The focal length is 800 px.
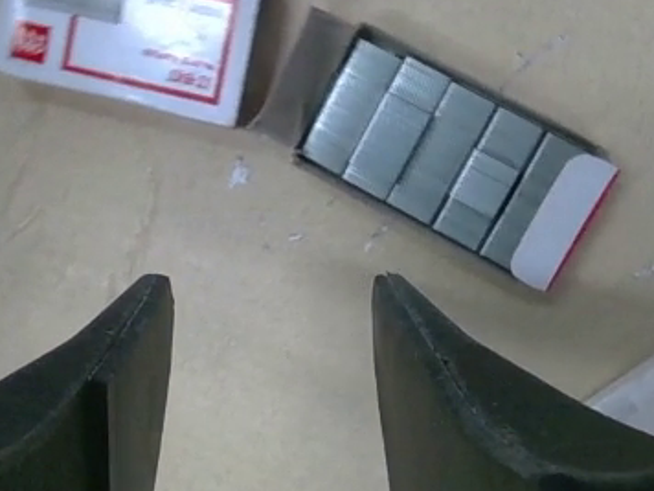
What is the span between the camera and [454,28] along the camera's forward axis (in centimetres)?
20.2

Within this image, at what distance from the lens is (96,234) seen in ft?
0.735

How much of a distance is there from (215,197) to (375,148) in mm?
46

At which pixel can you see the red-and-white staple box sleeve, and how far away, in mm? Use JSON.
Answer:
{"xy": [129, 41], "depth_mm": 197}

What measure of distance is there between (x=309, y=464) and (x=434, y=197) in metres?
0.084

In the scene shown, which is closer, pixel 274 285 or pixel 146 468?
pixel 146 468

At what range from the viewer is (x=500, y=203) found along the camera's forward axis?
0.656ft

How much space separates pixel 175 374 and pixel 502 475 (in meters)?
0.173

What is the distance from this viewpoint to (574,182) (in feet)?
0.658

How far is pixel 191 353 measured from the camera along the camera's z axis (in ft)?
0.744

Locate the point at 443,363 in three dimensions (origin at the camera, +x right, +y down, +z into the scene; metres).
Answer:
(0.014, 0.014, 0.101)

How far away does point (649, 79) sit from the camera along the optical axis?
0.199 m

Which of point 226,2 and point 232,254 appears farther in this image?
point 232,254

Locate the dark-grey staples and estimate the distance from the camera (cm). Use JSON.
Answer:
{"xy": [434, 144], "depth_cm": 20.3}

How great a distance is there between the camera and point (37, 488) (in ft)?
0.222

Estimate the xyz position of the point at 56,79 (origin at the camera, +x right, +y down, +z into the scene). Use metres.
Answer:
(-0.070, -0.043, 0.201)

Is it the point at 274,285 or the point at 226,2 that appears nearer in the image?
the point at 226,2

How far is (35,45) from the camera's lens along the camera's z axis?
20.0 cm

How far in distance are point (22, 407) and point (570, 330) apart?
15.9 cm
